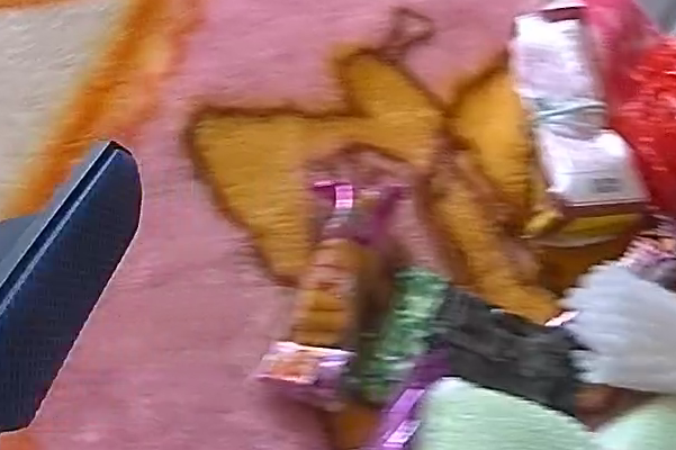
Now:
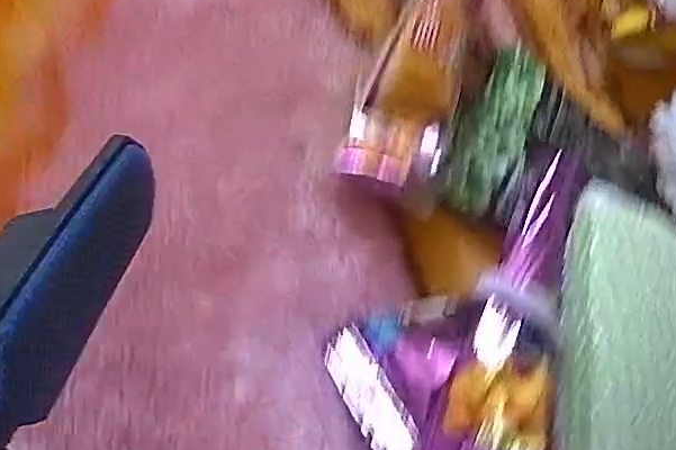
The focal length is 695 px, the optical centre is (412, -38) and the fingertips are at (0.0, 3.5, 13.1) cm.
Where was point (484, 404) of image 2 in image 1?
out of view
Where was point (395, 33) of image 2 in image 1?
[306, 275]
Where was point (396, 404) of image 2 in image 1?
out of view
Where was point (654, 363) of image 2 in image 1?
out of view
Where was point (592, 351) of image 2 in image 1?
out of view
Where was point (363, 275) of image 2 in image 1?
out of view
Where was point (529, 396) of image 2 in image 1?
out of view
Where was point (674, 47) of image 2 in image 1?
[602, 224]
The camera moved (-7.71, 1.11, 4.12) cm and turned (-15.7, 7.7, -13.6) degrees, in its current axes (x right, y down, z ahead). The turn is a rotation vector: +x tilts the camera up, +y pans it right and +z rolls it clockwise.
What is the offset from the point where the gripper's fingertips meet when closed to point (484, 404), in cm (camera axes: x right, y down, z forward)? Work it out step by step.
Same point in image 1: out of view, so can't triangulate
Depth by eye ≈ 11.1 cm
Right of the camera ≈ 1.3 cm
Down from the camera ≈ 8.3 cm
Offset = (right, down, depth) − fingertips = (1.3, 8.3, 11.1) − (0.0, 3.5, 13.1) = (1.3, 4.8, -2.0) cm
Would closing now pinch that exact spot? no
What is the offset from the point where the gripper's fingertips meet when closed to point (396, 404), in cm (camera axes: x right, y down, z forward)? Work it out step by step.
Same point in image 1: out of view, so can't triangulate
Depth by eye ≈ 11.8 cm
Right of the camera ≈ -0.3 cm
Down from the camera ≈ 8.8 cm
Offset = (right, down, depth) − fingertips = (-0.3, 8.8, 11.8) − (0.0, 3.5, 13.1) = (-0.3, 5.3, -1.3) cm
Would closing now pinch that exact spot? no
